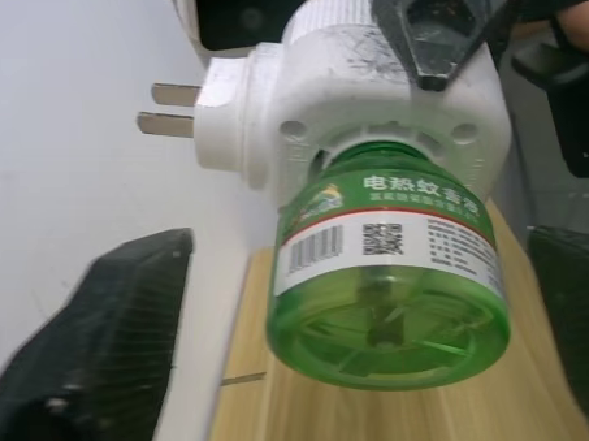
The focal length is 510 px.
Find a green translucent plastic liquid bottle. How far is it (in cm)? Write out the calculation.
Pixel: (386, 294)
Opposite edges: (274, 266), (497, 266)
Size in pixels = 497 - 274 = 223 px
Real size ≈ 3.7 cm
Distance = focal length × real size / size in pixels = 510 × 3.7 / 223 = 8.5 cm
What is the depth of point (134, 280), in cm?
7.3
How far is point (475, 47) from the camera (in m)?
0.10
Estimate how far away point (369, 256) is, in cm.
7.7
